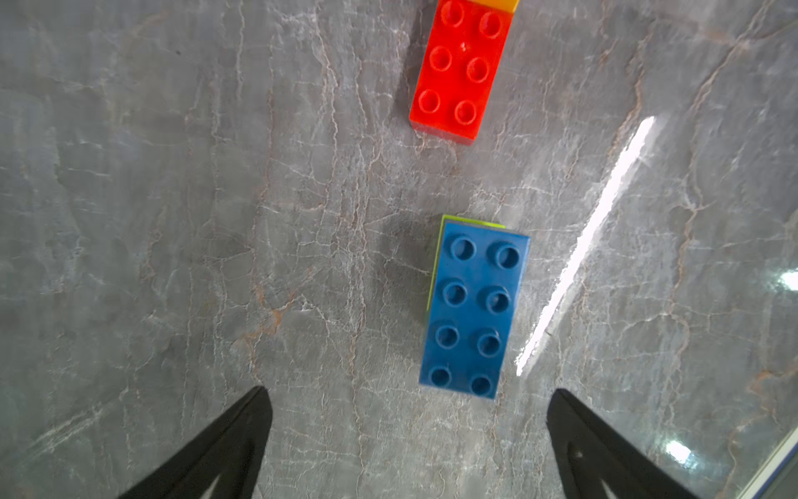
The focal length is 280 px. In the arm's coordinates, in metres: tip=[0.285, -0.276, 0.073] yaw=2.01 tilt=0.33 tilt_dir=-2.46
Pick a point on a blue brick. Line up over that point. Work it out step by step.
Blue brick: pixel (475, 290)
Spot straight below the gripper: (414, 327)
Offset right in the image ≈ 0.025 m
Offset up in the image ≈ 0.035 m
Image right, in the arm's axes = (cos(yaw), sin(yaw)) = (cos(2.01), sin(2.01)) = (-0.425, 0.905)
Image up, in the arm's axes = (-sin(yaw), cos(yaw)) = (-0.905, -0.425)
Move = offset right · image right + offset up · image up = 0.025 · (-0.425, 0.905) + 0.035 · (-0.905, -0.425) = (-0.042, 0.008) m
Target = tip + move = (0.285, -0.276) + (-0.042, 0.008) = (0.243, -0.268) m
Distance to move = √((-0.042)² + 0.008²) = 0.043 m
Already lined up (within 0.02 m)? 0.043 ≥ 0.02, so no
